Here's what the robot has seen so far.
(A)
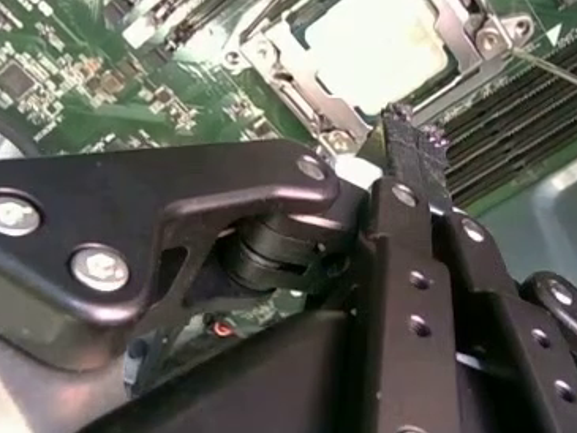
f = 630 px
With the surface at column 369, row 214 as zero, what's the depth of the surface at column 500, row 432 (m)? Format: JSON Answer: {"result_m": -0.032}
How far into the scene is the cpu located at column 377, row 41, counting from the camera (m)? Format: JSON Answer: {"result_m": 0.224}
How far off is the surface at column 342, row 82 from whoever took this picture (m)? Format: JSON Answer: {"result_m": 0.234}
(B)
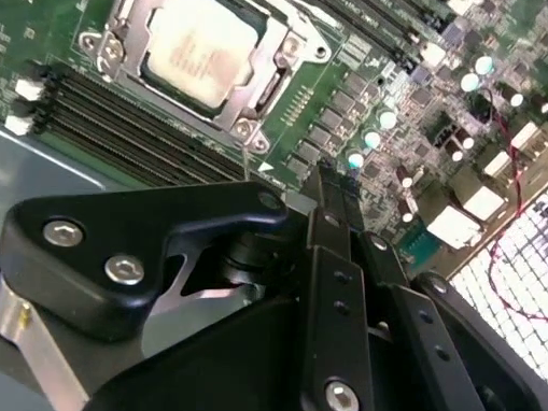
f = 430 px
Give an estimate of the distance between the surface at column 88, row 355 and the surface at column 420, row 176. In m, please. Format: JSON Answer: {"result_m": 0.194}
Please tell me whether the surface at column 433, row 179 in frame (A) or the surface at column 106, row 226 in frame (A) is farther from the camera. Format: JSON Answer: {"result": "surface at column 433, row 179 in frame (A)"}
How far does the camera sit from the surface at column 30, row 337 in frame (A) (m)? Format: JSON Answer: {"result_m": 0.072}
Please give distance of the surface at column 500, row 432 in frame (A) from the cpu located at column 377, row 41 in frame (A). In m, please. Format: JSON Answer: {"result_m": 0.170}
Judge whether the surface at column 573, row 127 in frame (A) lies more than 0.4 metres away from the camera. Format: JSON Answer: {"result": false}
